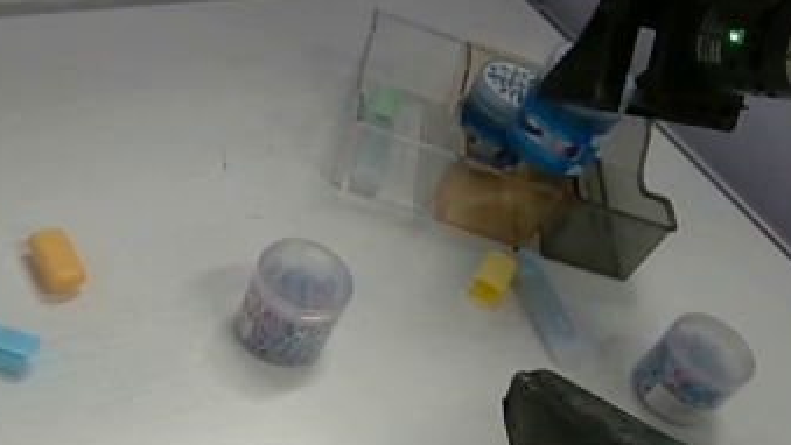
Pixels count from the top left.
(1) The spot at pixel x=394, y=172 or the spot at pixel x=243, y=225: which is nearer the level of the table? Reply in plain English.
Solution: It's the spot at pixel x=243, y=225.
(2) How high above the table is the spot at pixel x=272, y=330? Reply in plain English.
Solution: Its height is 2.6cm.
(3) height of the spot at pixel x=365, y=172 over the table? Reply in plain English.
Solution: Its height is 1.8cm.
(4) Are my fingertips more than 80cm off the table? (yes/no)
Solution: no
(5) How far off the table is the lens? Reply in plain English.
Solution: The camera is at 42.4cm.
